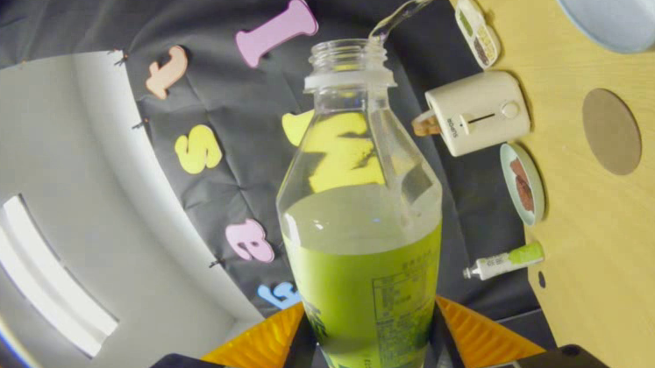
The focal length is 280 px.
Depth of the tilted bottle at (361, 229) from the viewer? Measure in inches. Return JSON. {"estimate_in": 3.2}
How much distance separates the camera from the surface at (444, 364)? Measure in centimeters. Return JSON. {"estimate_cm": 7.5}
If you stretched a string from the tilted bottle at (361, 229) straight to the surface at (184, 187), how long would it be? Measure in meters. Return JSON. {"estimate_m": 1.202}
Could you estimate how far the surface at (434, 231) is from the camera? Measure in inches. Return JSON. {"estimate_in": 3.4}
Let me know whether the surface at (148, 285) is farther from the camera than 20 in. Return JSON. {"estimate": true}
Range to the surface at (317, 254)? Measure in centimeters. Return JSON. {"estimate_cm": 8.5}
